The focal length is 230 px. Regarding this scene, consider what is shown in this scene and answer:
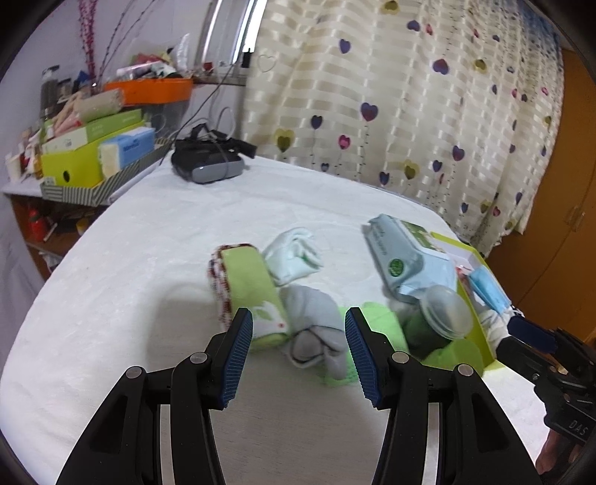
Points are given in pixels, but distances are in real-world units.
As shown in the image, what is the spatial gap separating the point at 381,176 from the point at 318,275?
57.9 centimetres

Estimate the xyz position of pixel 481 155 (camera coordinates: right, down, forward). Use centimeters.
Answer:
(75.7, -40.5, 65.6)

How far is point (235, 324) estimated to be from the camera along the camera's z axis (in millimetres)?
100

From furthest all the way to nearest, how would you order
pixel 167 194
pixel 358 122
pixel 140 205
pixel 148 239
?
pixel 358 122
pixel 167 194
pixel 140 205
pixel 148 239

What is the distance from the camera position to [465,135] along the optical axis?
2.107 ft

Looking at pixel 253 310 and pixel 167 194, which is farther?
pixel 167 194

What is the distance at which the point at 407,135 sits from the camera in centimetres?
64.9

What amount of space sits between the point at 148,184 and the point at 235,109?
17.90 inches

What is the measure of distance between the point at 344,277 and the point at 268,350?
14.1 cm

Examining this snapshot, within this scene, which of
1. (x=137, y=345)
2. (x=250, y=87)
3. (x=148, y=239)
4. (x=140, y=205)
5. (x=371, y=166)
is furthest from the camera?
(x=371, y=166)

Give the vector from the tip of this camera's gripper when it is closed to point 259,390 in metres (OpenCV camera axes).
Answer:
(-0.030, 0.074, 0.028)

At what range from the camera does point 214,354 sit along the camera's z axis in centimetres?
7.9

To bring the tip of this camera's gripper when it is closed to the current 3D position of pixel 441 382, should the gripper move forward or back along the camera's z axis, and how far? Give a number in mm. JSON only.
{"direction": "back", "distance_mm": 69}

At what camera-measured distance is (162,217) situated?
0.289 m

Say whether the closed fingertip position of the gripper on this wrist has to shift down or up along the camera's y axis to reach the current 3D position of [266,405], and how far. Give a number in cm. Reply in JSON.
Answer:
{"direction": "down", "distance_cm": 8.3}

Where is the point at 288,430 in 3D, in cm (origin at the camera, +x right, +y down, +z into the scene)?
(-0.7, 13.5, 13.7)

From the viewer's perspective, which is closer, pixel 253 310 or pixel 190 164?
pixel 253 310

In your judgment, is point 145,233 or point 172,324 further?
point 145,233

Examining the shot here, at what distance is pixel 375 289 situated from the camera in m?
0.283

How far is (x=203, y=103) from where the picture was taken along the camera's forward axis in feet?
2.022

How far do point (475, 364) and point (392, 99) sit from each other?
0.721 m

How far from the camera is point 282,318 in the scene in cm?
17.2

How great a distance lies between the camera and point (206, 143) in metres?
0.370

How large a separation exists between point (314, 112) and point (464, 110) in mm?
614

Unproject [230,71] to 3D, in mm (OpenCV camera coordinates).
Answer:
(-227, -618, 576)

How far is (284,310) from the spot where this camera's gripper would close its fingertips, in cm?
5.5

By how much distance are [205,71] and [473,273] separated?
0.912 metres
